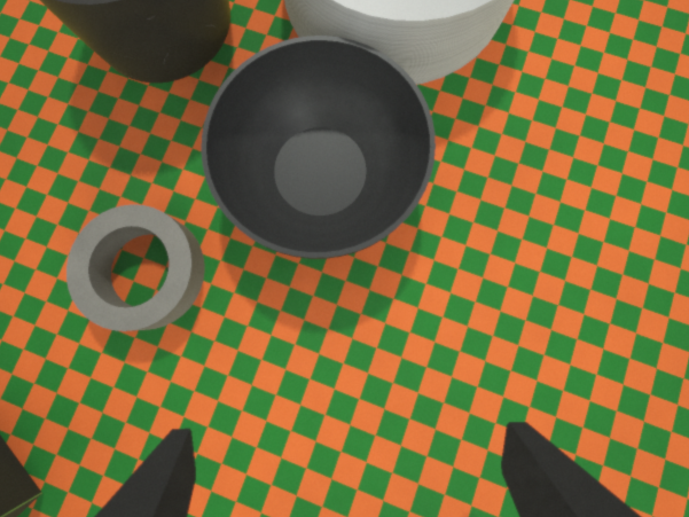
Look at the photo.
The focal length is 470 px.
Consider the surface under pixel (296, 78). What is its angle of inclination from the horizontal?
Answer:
around 60 deg
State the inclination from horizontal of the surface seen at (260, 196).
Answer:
around 43 deg
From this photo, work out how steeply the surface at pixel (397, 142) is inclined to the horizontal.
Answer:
around 52 deg
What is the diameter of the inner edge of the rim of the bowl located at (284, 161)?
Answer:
around 82 mm
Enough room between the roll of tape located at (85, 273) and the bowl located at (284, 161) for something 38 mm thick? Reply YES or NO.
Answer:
NO
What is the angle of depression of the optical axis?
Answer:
around 83 deg
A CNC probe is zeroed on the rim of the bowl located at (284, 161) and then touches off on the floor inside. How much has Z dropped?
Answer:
around 35 mm
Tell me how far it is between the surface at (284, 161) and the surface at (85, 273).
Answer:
around 93 mm
